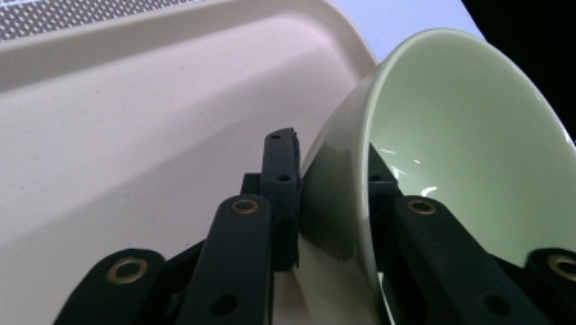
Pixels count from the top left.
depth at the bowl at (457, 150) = 139mm
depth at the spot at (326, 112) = 154mm
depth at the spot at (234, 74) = 133mm
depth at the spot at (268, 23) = 148mm
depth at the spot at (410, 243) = 60mm
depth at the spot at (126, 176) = 103mm
